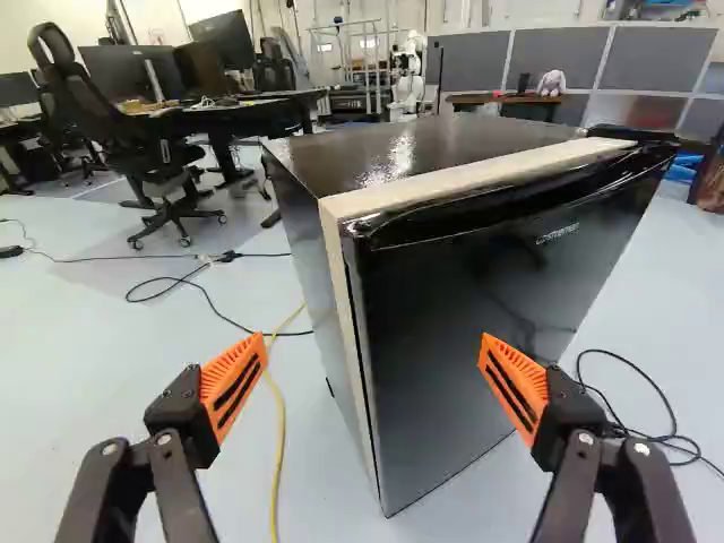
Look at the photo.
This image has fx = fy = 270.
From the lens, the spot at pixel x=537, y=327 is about 0.4 m away.
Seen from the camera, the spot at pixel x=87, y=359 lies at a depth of 1.2 m.
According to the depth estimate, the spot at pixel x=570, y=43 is 2.5 m from the camera.
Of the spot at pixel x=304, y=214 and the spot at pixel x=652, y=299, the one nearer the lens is the spot at pixel x=304, y=214.
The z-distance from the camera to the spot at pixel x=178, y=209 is 2.2 m.
